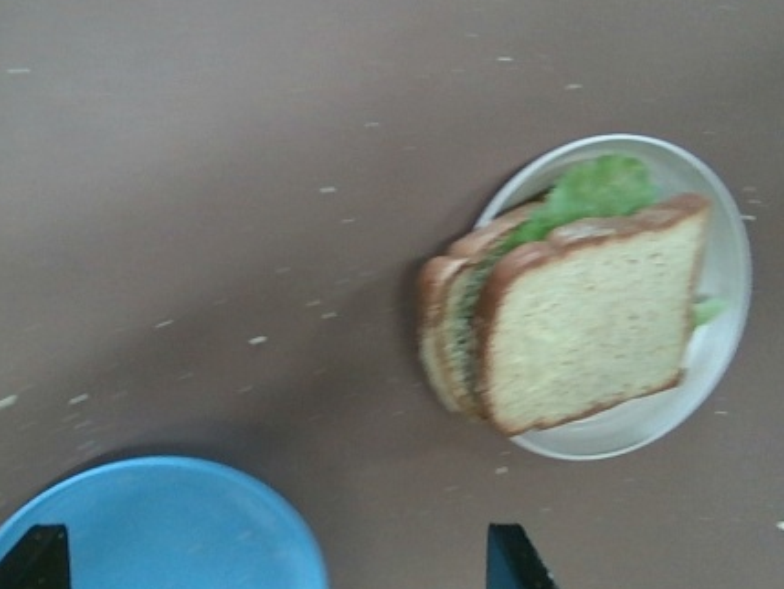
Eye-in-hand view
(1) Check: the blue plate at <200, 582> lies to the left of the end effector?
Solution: Yes.
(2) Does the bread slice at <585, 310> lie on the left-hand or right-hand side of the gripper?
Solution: right
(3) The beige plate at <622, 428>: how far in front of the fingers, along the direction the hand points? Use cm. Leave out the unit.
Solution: 28.1
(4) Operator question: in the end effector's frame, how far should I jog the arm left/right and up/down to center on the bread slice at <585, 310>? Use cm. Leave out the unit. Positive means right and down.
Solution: [14.2, -2.5]
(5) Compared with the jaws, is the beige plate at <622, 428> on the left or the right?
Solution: right
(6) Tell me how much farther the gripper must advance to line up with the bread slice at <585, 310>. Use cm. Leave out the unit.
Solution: 19.9
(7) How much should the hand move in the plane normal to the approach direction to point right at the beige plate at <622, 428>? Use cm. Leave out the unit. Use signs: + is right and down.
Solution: [19.9, 6.3]
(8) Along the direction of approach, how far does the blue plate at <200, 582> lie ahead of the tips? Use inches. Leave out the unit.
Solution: 9.2
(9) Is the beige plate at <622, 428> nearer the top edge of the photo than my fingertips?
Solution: Yes.
